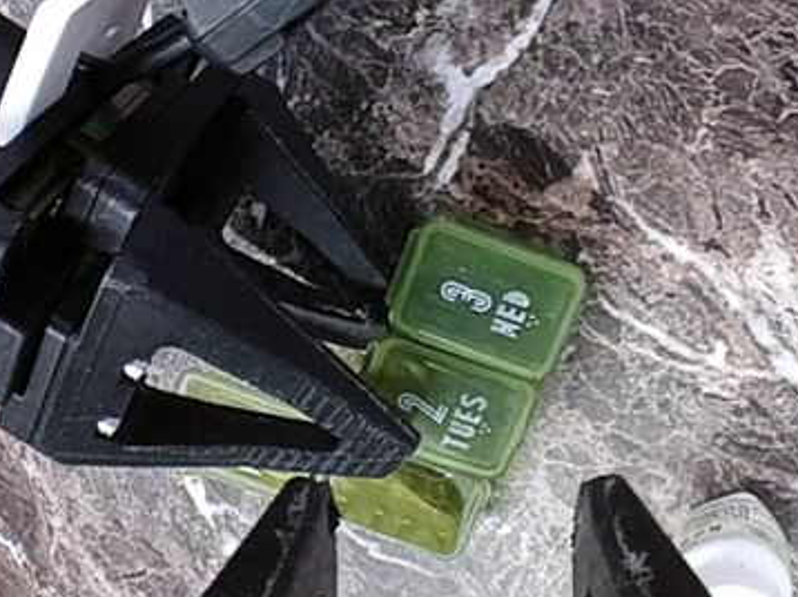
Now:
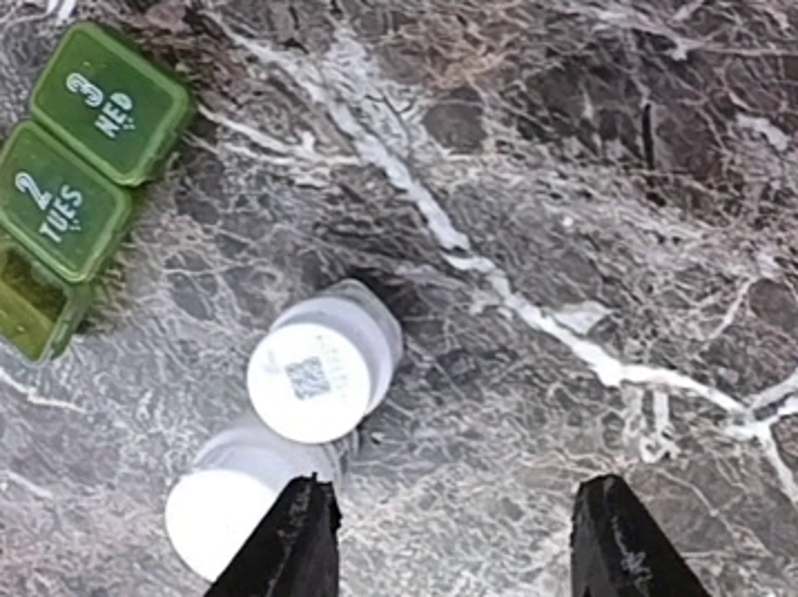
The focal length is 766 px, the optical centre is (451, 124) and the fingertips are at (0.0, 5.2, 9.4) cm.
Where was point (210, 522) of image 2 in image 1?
out of view
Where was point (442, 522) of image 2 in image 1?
out of view
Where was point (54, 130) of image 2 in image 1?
[436, 344]
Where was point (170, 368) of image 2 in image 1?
[534, 550]
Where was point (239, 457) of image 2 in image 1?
out of view
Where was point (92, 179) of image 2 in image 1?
[494, 380]
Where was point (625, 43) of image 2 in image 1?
out of view
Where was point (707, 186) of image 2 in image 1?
out of view
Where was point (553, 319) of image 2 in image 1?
out of view
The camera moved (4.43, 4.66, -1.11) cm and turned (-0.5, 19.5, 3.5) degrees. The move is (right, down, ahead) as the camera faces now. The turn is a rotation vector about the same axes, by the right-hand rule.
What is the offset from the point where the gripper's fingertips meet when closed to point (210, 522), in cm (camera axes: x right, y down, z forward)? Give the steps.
In image 1: out of view, so can't triangulate
Depth ≈ 13.5 cm
Right of the camera ≈ -4.9 cm
Down from the camera ≈ 8.0 cm
Offset = (right, down, depth) − fingertips = (-4.9, 8.0, 13.5) − (0.0, 5.2, 9.4) = (-4.9, 2.8, 4.1) cm
Would the fingertips close on that exact spot? no
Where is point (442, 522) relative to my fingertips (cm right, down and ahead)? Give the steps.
In image 1: out of view, so can't triangulate
Depth ≈ 19.0 cm
Right of the camera ≈ -0.3 cm
Down from the camera ≈ 10.9 cm
Offset = (right, down, depth) − fingertips = (-0.3, 10.9, 19.0) − (0.0, 5.2, 9.4) = (-0.3, 5.7, 9.6) cm
Would the fingertips close on that exact spot? no
